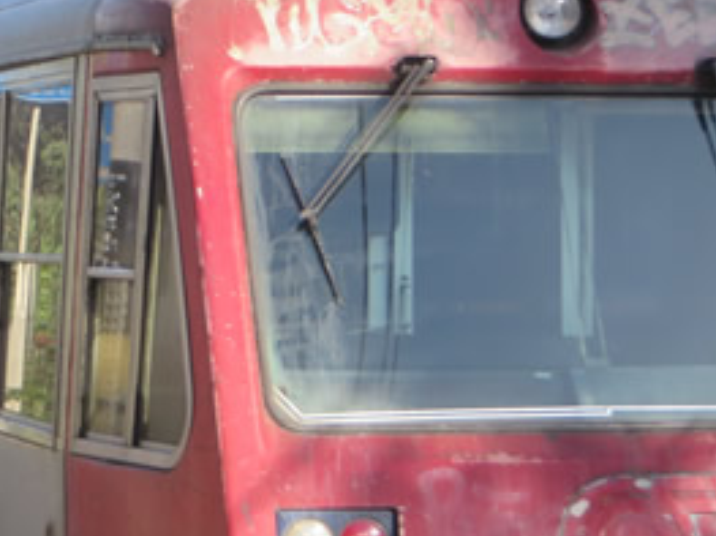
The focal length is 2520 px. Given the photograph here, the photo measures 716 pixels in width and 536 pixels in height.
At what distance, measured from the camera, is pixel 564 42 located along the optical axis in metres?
6.78

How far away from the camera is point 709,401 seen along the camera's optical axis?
21.8ft

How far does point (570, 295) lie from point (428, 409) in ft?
1.71

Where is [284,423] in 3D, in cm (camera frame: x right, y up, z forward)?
(-19, -39, 636)

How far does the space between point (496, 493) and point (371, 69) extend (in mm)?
1162

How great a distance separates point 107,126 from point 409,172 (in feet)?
3.11

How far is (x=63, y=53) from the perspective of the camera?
293 inches

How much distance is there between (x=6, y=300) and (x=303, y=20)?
1940mm

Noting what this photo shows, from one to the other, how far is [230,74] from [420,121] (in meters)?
0.52

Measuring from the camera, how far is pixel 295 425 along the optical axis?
636 cm

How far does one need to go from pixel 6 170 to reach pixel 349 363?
2.07 metres

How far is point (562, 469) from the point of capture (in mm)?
6395

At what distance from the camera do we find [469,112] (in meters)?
6.71

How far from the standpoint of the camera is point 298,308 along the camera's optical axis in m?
6.49

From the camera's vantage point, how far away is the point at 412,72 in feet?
21.7

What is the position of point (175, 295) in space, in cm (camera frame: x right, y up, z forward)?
(-48, -7, 659)

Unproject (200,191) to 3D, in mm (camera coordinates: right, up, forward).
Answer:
(-405, 196, 6462)

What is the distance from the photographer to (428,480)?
6332 millimetres
